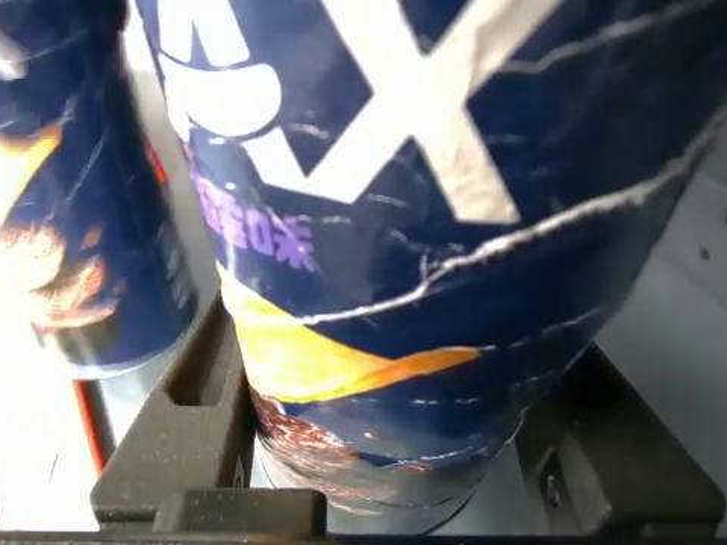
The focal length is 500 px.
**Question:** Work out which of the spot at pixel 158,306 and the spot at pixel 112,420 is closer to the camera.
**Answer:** the spot at pixel 158,306

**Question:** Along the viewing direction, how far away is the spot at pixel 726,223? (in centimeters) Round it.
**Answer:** 24 cm

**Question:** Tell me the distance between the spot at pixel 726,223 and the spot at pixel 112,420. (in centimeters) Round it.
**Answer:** 30 cm

